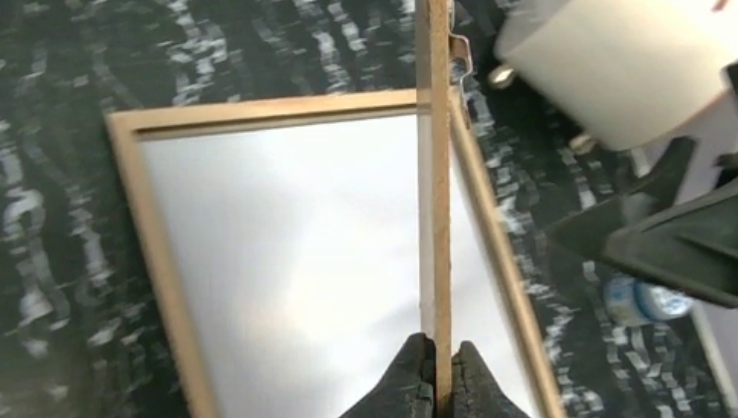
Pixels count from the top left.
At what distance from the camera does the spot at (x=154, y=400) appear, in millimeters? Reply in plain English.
The distance from the camera to the spot at (x=154, y=400) is 500 mm.
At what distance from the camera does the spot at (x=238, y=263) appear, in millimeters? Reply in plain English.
The distance from the camera to the spot at (x=238, y=263) is 554 mm.
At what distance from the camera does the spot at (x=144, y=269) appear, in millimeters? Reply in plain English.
The distance from the camera to the spot at (x=144, y=269) is 529 mm.
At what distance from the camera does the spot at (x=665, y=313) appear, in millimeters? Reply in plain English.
The distance from the camera to the spot at (x=665, y=313) is 676 mm.
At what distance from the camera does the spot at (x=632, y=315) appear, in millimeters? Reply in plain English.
The distance from the camera to the spot at (x=632, y=315) is 709 mm.
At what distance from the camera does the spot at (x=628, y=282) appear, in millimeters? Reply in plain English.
The distance from the camera to the spot at (x=628, y=282) is 706 mm.
